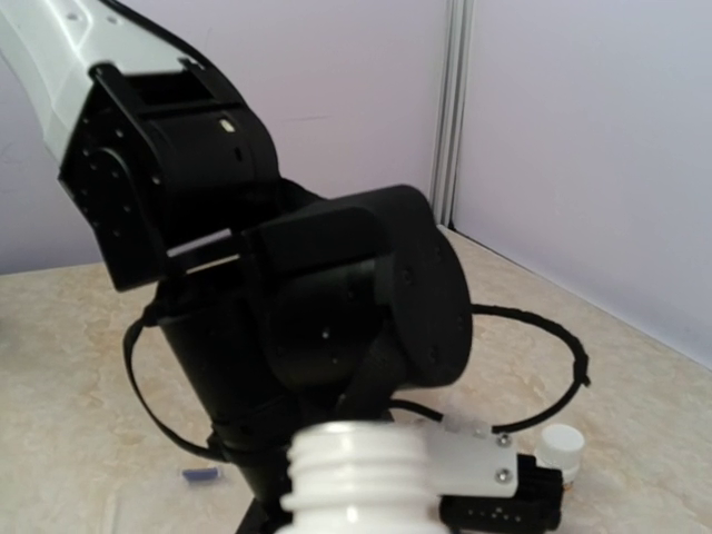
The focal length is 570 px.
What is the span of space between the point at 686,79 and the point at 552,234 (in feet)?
0.963

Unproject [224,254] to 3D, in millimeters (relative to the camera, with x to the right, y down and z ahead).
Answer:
(-45, -5, 201)

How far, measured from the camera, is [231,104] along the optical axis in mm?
241

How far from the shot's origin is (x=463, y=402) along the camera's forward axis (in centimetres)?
48.7

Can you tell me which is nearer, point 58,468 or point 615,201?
point 58,468

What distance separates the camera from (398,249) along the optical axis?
176mm

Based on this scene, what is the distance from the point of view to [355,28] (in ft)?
2.717

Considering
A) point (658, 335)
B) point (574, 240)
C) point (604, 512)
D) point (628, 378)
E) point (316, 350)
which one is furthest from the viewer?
point (574, 240)

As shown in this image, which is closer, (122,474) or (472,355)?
(122,474)

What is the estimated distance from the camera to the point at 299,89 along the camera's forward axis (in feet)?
2.705

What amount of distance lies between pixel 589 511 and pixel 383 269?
0.303m

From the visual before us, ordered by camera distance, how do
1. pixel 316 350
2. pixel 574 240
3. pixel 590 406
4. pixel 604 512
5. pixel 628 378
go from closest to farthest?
pixel 316 350, pixel 604 512, pixel 590 406, pixel 628 378, pixel 574 240

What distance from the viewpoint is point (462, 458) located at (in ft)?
0.751

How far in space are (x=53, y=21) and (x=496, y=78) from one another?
76.0 cm

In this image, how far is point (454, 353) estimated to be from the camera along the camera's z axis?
19.1 centimetres

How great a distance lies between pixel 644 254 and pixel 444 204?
0.415 m

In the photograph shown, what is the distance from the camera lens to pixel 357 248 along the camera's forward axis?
17.8 cm

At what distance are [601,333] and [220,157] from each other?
54.3cm

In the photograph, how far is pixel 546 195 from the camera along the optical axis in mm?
796

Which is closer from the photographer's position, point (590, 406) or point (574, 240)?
point (590, 406)

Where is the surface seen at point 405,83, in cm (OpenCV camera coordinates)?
(9.1, -30.1, 90.5)

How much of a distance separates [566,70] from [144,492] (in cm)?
71.0

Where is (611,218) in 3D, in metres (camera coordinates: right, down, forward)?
(0.338, -0.063, 0.696)
